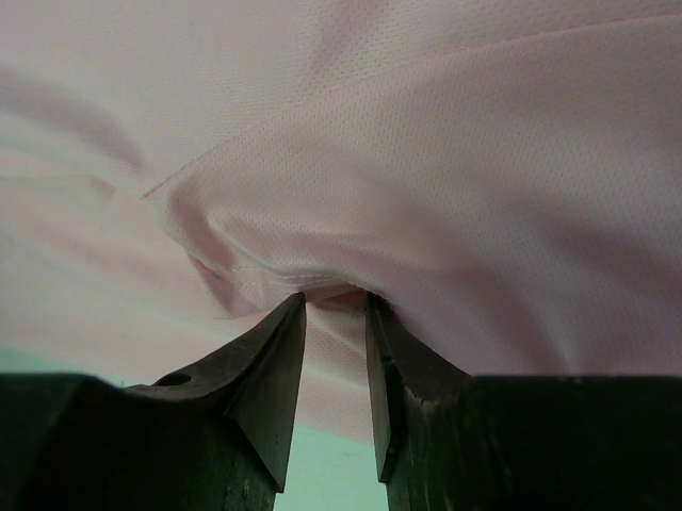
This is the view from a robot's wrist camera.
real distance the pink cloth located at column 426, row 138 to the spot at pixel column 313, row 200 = 43 mm.
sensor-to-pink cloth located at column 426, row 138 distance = 118 mm.
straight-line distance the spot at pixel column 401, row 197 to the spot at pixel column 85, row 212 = 172 mm.
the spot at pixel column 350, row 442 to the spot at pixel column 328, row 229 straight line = 98 mm.
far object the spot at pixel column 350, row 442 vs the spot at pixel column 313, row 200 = The spot at pixel column 350, row 442.
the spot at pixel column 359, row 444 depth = 180 mm.
